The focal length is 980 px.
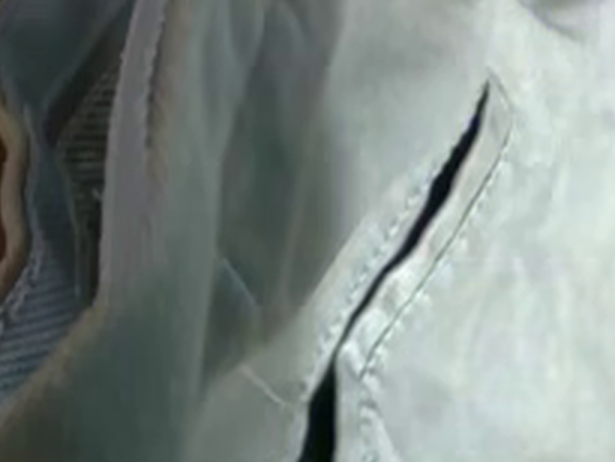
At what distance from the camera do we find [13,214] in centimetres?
14.6

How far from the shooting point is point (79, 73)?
0.501 ft

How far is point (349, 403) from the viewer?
20.5cm

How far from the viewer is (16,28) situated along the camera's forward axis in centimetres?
14.5

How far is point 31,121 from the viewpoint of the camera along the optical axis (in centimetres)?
14.8

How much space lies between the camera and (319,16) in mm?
184

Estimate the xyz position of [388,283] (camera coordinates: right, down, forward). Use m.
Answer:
(0.015, 0.011, 0.207)

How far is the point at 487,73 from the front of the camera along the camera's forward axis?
0.216 meters

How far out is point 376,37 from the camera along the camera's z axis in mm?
195

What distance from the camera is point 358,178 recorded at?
0.646 feet

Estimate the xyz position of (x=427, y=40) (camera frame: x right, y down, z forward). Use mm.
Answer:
(22, -38, 204)
